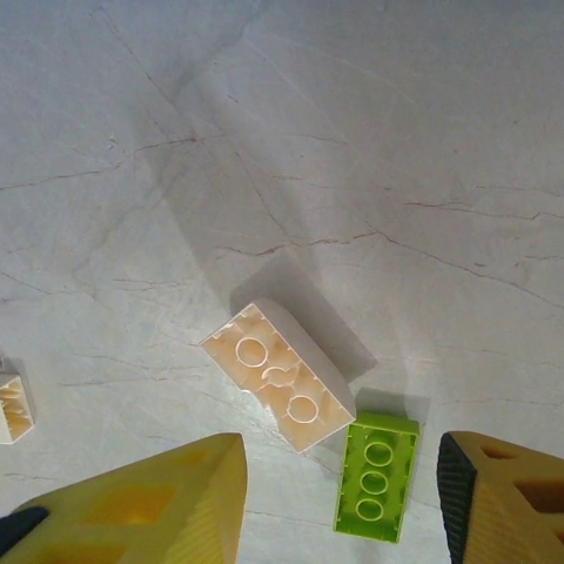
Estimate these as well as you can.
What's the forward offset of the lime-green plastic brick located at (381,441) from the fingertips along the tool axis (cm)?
8.3 cm
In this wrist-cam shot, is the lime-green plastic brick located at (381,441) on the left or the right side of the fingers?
right
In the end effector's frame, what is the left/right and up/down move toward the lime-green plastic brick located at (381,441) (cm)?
right 1.8 cm / down 7.8 cm
